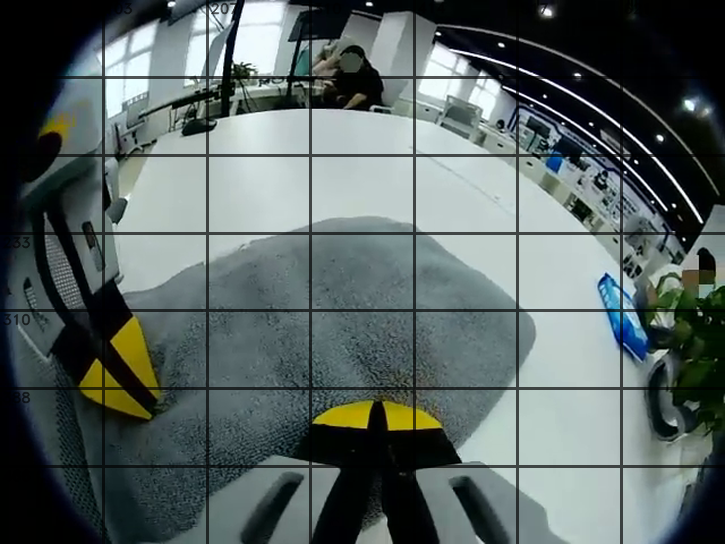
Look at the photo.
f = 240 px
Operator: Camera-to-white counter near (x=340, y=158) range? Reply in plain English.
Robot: Its depth is about 33.5 centimetres.
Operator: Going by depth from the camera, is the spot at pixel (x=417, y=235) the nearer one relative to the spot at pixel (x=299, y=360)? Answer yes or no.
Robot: no
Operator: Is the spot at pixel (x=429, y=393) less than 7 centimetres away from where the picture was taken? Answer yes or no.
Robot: no
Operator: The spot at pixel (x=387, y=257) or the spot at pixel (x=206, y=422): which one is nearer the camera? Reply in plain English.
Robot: It's the spot at pixel (x=206, y=422).
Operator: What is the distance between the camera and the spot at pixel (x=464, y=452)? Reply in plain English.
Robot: The spot at pixel (x=464, y=452) sits about 11.1 centimetres away.
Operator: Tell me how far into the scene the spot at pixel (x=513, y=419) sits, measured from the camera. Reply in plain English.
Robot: 12.9 centimetres.
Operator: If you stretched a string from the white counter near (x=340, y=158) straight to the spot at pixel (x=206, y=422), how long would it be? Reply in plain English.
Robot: I get 37.1 centimetres.
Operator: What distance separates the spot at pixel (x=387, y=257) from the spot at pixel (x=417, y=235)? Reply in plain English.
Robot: Estimated: 5.2 centimetres.
